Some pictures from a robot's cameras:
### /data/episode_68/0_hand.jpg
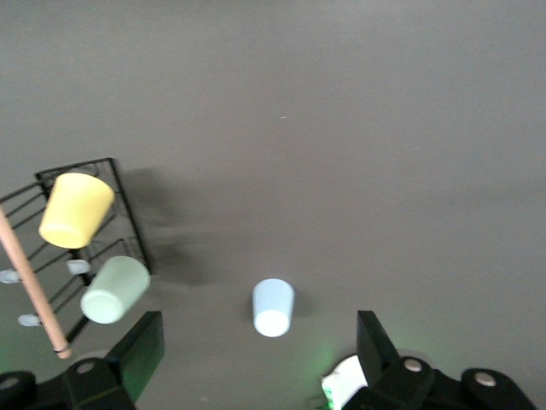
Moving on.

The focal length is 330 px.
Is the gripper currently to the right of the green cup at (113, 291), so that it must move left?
yes
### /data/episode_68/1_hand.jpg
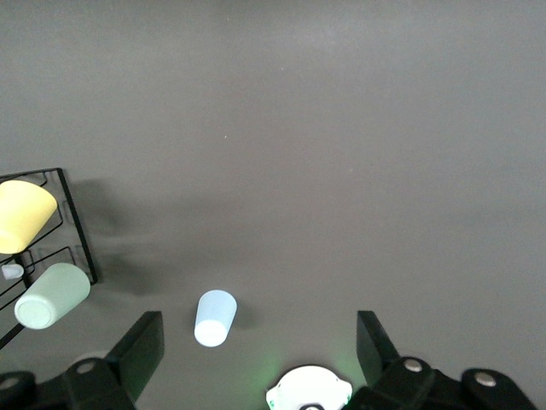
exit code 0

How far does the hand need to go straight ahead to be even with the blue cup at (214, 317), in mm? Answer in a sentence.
Measured along the approach axis, the fingertips are short of the blue cup at (214, 317) by 400 mm.
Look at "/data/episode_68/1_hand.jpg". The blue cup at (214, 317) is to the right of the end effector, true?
no
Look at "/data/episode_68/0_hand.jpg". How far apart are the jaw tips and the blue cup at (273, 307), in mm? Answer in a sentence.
The straight-line distance between the gripper tips and the blue cup at (273, 307) is 413 mm.
